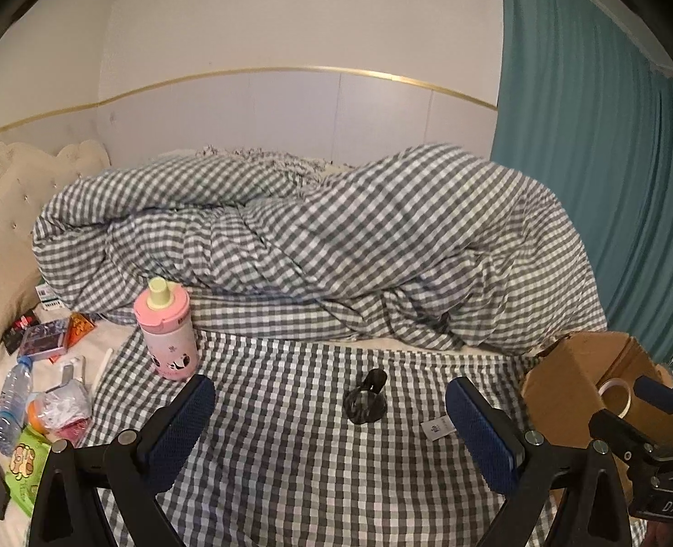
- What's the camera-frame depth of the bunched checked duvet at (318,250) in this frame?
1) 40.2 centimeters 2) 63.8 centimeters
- 1)
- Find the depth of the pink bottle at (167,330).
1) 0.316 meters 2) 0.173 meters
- 1)
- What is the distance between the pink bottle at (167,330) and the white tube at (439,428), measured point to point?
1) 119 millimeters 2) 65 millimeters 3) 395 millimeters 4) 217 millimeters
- 3)
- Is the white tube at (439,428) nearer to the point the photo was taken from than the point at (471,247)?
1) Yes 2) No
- 1)
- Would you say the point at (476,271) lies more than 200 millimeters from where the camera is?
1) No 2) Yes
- 2)
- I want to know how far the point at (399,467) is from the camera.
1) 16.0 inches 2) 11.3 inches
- 2)
